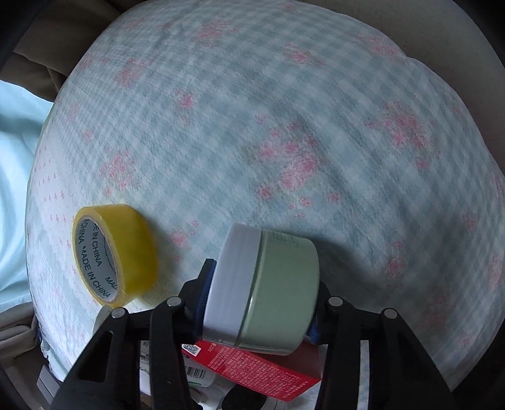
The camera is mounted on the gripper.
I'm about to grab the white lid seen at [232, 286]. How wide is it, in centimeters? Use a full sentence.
The white lid seen at [232, 286] measures 1.6 centimeters across.
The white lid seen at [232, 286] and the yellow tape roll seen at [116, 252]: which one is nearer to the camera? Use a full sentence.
Depth-wise, of the white lid seen at [232, 286] and the yellow tape roll seen at [116, 252], the nearer is the white lid.
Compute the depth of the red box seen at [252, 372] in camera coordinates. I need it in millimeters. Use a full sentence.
From where the picture was taken, the red box seen at [252, 372] is about 101 millimeters away.
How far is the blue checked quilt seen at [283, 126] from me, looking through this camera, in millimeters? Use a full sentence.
Seen from the camera, the blue checked quilt seen at [283, 126] lies at a depth of 116 millimeters.
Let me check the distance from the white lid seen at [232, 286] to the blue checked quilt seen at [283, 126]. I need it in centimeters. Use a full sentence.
The direct distance between the white lid seen at [232, 286] and the blue checked quilt seen at [283, 126] works out to 10.1 centimeters.
